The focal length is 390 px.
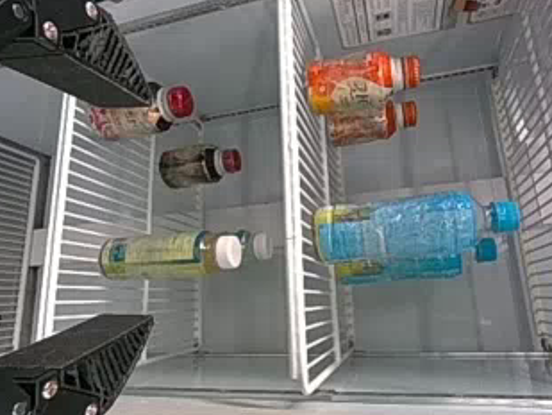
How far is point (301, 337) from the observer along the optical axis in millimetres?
335

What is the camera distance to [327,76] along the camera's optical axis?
1.453 feet

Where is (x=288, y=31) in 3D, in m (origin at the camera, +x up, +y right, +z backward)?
(0.185, 0.013, -0.406)

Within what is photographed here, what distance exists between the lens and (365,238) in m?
0.401

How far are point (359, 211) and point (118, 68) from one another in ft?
0.986

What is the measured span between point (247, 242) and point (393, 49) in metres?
0.377

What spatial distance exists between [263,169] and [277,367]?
1.221 feet

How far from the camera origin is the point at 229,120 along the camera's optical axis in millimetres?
794

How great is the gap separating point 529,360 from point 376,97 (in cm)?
41.3

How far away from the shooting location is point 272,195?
74.3 centimetres

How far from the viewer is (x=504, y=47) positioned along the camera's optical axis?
1.922ft

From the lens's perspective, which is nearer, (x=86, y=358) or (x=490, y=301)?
(x=86, y=358)

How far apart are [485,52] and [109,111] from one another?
57.3cm

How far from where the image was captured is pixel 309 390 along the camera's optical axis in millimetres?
336

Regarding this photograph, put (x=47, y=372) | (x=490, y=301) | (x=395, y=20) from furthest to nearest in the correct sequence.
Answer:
(x=490, y=301)
(x=395, y=20)
(x=47, y=372)

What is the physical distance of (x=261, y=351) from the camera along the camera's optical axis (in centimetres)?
68.3

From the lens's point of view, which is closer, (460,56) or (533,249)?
(533,249)

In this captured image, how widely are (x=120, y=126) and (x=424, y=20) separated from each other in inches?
17.36

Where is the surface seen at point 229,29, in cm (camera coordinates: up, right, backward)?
(25.1, -6.5, -54.8)

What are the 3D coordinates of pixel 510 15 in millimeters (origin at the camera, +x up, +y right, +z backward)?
(270, 328, -528)

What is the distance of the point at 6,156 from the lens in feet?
2.827

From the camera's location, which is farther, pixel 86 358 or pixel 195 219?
pixel 195 219

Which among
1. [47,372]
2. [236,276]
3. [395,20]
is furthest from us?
[236,276]
